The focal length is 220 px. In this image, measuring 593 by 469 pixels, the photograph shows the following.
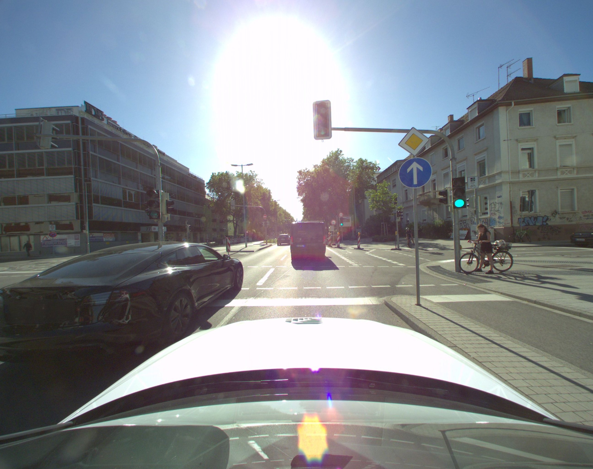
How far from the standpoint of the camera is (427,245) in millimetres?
19840

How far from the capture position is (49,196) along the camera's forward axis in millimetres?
27184

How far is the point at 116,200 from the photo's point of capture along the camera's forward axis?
32040 millimetres

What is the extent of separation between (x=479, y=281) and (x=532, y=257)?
300 inches

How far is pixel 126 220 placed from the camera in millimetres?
33408

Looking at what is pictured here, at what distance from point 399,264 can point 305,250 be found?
4.81 metres

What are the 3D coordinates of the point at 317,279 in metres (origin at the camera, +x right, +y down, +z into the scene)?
(0.58, 1.54, 7.47)

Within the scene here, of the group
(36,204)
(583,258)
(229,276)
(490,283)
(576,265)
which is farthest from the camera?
(36,204)

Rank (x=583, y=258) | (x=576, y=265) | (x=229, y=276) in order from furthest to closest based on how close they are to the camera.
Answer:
1. (x=583, y=258)
2. (x=576, y=265)
3. (x=229, y=276)

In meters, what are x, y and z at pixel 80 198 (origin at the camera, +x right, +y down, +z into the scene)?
(-27.15, -4.20, 27.38)

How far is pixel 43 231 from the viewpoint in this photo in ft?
89.1

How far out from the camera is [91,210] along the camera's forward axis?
28.1 m

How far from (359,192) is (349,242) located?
73.1ft

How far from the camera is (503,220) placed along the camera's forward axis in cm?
1900

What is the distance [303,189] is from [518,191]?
36.5 m

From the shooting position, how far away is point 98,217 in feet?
95.0

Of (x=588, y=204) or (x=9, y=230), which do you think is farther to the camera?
(x=9, y=230)

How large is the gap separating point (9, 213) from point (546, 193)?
56.7 metres

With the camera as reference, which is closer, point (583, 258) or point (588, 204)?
point (583, 258)

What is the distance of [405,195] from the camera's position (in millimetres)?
36964

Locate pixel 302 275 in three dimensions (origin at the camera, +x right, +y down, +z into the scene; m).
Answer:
(0.06, 1.54, 8.26)

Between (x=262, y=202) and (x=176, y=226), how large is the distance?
3194 cm

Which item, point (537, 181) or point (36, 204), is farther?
point (36, 204)
